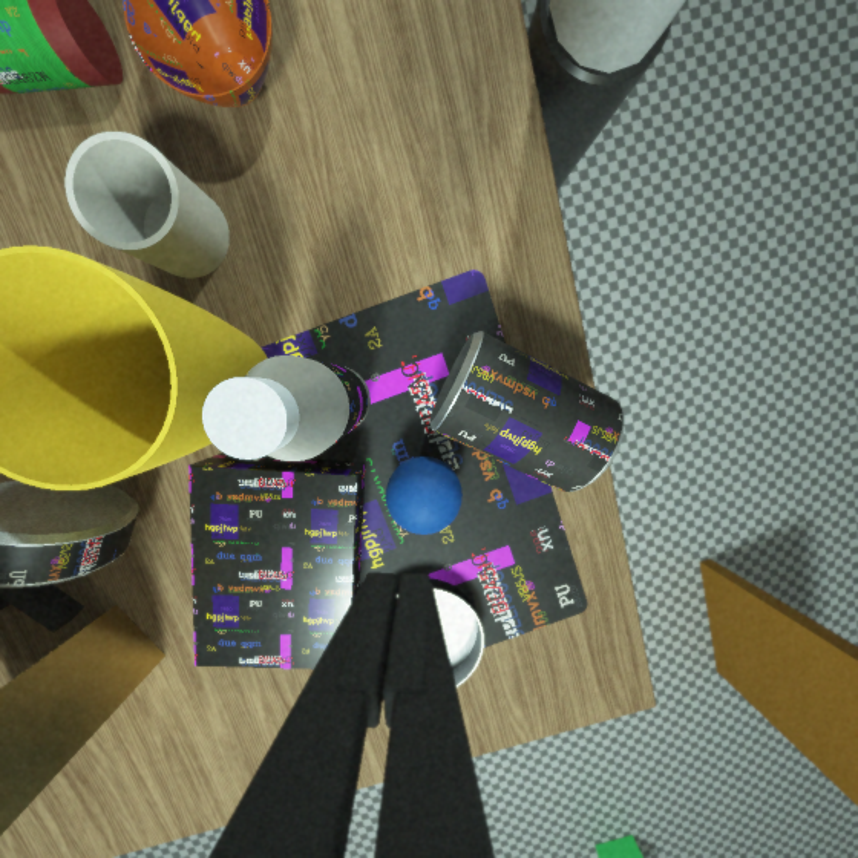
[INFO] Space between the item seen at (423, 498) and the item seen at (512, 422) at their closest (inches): 0.8 inches
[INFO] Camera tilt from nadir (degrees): 8 degrees
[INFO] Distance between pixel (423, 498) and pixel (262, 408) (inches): 4.9 inches
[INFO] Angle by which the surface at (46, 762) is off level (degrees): 90 degrees
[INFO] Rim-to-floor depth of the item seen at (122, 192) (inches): 1.9 inches
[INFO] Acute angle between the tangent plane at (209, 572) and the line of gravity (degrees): 90 degrees
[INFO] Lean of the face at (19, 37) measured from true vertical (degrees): 49 degrees
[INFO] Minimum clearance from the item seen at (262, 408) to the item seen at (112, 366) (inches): 0.5 inches
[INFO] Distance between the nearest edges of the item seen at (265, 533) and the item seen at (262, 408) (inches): 0.9 inches
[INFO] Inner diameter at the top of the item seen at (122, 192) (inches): 2.1 inches
